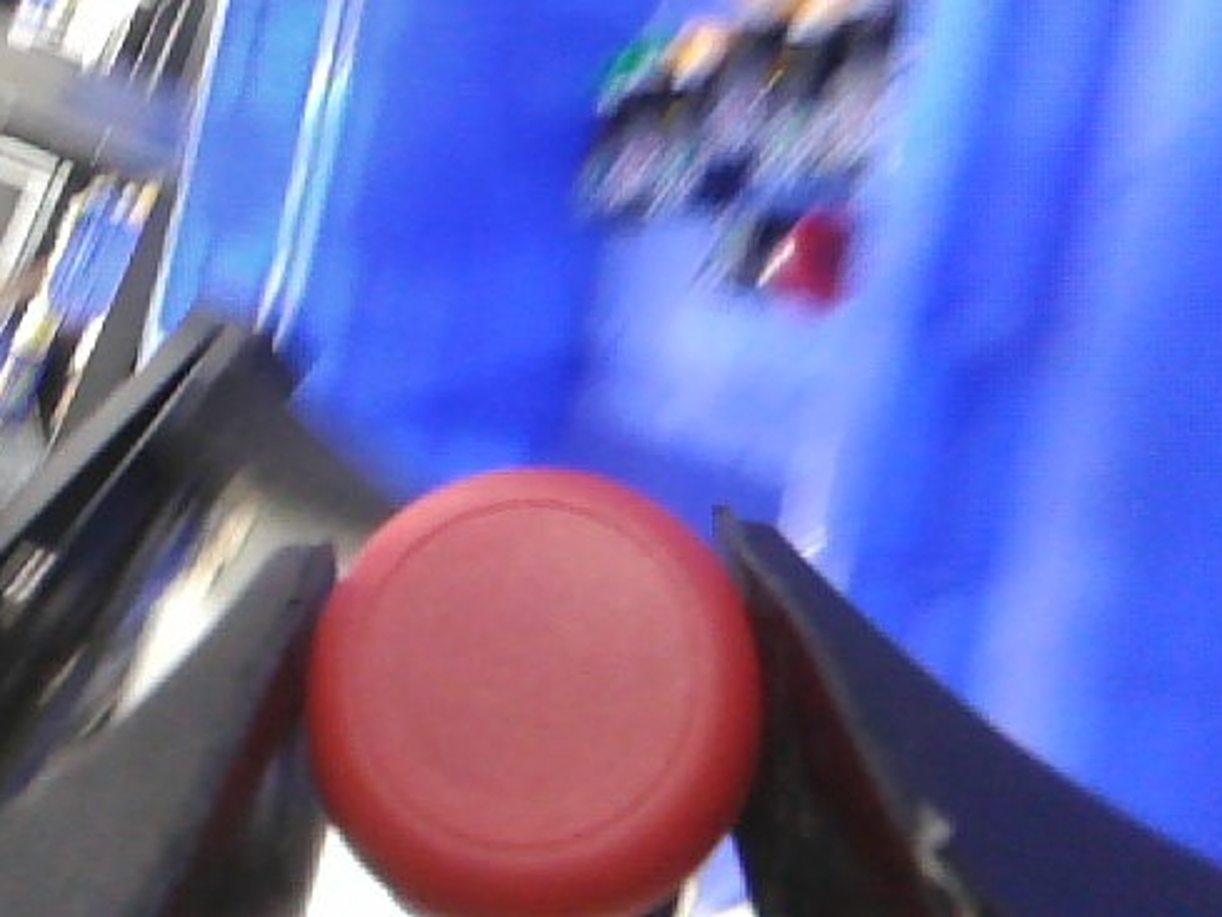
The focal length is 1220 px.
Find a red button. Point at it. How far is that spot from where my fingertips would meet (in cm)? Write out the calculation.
Where the fingertips would meet: at (526, 624), depth ≈ 11.7 cm
Red button: at (536, 668), depth ≈ 9.2 cm
Ahead = object depth - fingertip depth = 9.2 - 11.7 = -2.5 cm
Right of the fingertips ≈ 0.1 cm
Down from the fingertips ≈ -0.3 cm
Total distance = √(ahead² + right² + down²) = √((-2.5)² + 0.1² + (-0.3)²) = 2.5 cm
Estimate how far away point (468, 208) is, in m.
0.611
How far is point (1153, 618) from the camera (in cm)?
16.1
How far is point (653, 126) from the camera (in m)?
0.545
